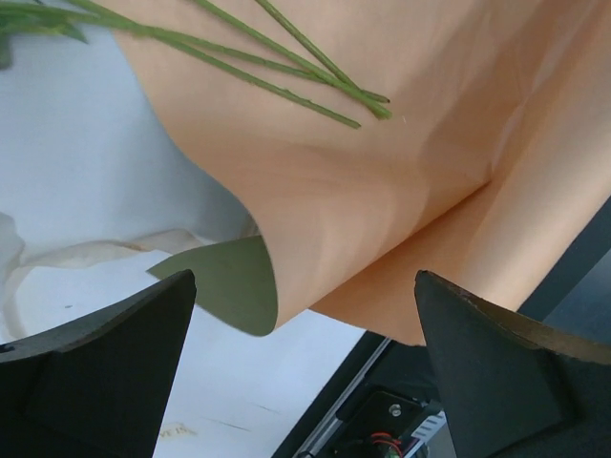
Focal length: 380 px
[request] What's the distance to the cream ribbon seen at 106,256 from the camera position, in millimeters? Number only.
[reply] 324
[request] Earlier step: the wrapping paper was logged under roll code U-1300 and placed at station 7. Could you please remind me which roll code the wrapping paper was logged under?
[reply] The wrapping paper was logged under roll code U-1300.
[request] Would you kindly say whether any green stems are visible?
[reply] Yes, some green stems are visible near the top of the photo.
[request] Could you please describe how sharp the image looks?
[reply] Slightly soft and a little blurry.
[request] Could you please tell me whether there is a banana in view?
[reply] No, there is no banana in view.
